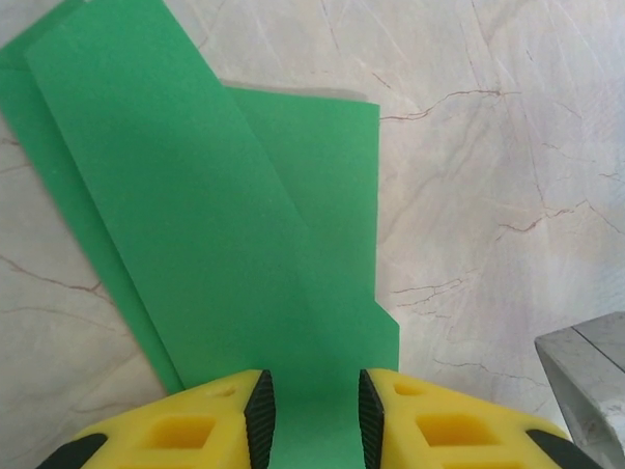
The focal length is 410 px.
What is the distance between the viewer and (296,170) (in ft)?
0.305

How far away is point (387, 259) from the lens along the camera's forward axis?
113 mm

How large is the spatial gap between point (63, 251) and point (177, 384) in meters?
0.034

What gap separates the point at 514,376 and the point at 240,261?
0.433 ft

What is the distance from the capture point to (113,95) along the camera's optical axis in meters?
0.069

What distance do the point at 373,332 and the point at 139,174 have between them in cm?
7.2

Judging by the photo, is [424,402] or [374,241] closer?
[424,402]

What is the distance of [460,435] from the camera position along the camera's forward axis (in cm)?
6.9

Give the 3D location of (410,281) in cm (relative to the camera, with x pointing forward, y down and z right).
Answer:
(12.0, 1.4, 2.9)

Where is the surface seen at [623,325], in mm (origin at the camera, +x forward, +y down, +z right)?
(97, 22, 74)

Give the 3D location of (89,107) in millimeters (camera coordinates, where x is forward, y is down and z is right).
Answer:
(67, -21, -37)

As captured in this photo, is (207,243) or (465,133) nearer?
(207,243)

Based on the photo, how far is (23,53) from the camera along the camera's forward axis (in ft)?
0.205

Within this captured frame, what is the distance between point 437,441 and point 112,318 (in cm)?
6.2

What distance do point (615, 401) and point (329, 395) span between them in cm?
6.1

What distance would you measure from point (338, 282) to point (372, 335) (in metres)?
0.020

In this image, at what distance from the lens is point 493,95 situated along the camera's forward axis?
133 mm

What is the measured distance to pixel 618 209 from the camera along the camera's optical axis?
20.2 centimetres

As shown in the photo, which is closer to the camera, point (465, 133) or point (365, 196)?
point (365, 196)

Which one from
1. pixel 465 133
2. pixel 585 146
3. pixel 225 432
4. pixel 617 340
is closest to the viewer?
pixel 225 432

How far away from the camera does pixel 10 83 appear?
62 millimetres

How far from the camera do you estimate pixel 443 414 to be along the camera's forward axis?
0.224ft

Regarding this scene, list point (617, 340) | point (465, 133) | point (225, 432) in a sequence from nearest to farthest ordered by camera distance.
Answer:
1. point (225, 432)
2. point (617, 340)
3. point (465, 133)
